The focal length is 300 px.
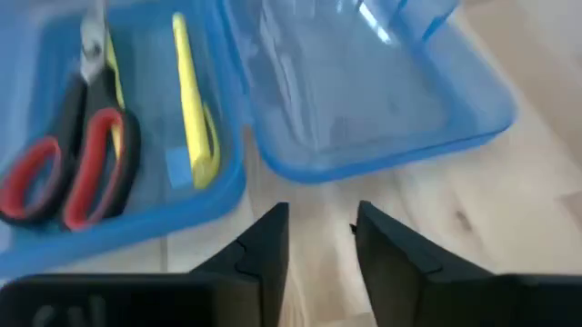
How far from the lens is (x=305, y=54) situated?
0.209m

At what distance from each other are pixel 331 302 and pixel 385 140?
9.0 cm

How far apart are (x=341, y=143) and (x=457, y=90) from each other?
0.076 meters

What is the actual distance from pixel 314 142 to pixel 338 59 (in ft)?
0.241

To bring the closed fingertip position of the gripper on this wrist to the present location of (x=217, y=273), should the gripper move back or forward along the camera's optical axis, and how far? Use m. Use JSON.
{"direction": "back", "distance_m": 0.052}

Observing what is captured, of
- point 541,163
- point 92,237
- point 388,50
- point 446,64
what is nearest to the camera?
point 92,237

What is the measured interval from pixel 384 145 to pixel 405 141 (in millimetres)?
12

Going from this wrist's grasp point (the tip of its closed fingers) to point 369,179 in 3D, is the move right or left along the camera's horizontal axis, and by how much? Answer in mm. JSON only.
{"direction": "right", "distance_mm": 30}

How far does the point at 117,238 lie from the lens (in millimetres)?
138

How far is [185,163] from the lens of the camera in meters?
0.168

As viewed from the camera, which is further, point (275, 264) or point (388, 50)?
point (388, 50)

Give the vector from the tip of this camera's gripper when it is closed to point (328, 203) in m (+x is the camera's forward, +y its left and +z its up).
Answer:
(0.043, -0.007, -0.002)

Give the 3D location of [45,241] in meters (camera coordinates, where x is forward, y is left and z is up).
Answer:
(0.136, 0.117, -0.036)

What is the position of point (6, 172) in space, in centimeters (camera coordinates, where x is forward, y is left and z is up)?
(16.8, 16.6, -0.4)

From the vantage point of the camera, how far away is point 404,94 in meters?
0.184

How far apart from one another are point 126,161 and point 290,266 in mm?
97

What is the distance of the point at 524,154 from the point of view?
6.35 inches

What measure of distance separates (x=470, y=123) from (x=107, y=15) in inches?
10.66

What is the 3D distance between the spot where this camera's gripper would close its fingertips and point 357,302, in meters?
0.050

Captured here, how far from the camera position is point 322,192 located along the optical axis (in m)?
0.156

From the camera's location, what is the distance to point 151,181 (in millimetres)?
164

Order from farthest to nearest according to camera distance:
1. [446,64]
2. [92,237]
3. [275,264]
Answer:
[446,64] → [92,237] → [275,264]

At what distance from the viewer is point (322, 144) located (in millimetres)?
167

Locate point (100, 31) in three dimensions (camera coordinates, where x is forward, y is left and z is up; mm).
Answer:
(200, 133, 92)

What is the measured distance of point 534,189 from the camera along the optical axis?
0.151 metres

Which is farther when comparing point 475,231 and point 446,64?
point 446,64

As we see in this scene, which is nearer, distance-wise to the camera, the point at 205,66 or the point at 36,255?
the point at 36,255
